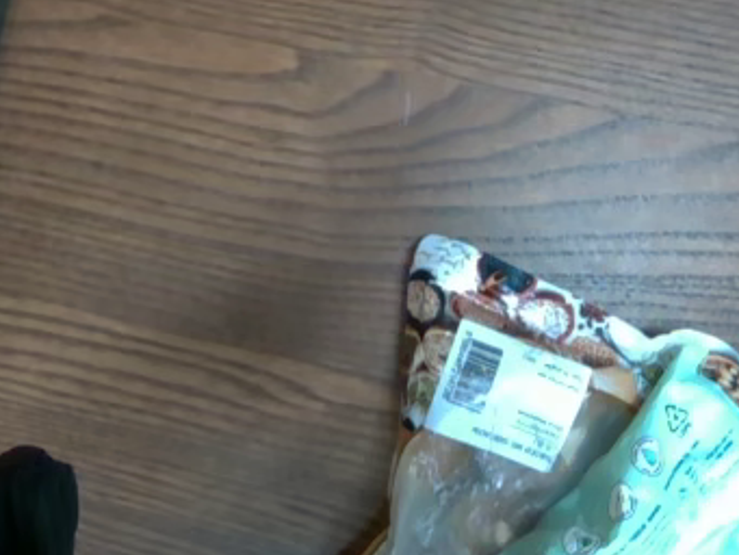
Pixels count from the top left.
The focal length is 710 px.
(1) How far must the end effector move forward until its tips are level with the white barcode label located at (512, 389)?
1) 212 millimetres 2) 71 millimetres 3) 123 millimetres 4) 366 millimetres
Solution: 3)
(2) my fingertips and the packet located at (532, 508), less than 300 millimetres apart?
1) No 2) Yes
Solution: 2)
(3) How far do I need to slide sideways to line up with the white barcode label located at (512, 389)?
1) right by 38 millimetres 2) left by 38 millimetres
Solution: 1)
